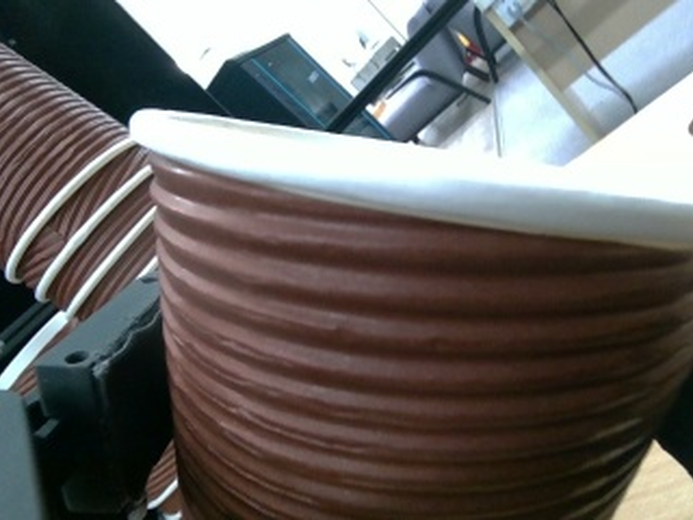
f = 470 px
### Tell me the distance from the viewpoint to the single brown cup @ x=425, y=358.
approximately 2.0 inches

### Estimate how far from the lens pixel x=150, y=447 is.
approximately 3.0 inches

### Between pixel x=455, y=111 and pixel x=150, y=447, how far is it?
approximately 155.6 inches

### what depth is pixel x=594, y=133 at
approximately 60.0 inches

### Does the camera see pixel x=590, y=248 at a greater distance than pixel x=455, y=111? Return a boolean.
false

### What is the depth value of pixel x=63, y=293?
approximately 7.8 inches

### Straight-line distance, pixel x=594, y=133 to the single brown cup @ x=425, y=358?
approximately 68.4 inches

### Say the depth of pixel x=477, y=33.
approximately 124.9 inches

